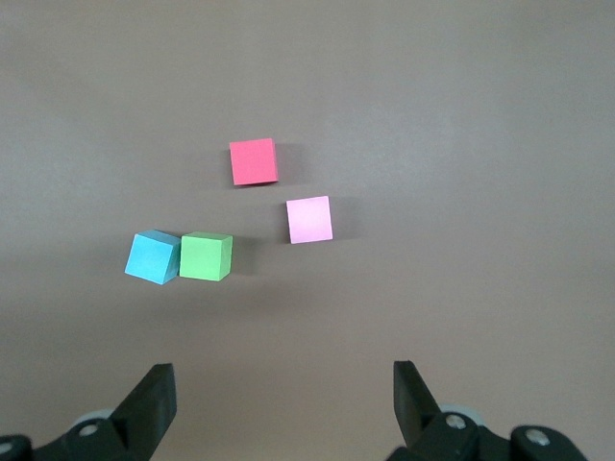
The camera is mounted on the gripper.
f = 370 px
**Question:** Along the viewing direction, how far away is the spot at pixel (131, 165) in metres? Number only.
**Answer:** 0.581

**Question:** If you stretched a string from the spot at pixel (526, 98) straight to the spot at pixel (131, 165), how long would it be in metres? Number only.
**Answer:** 0.615

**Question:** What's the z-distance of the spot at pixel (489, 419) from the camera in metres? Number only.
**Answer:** 0.613

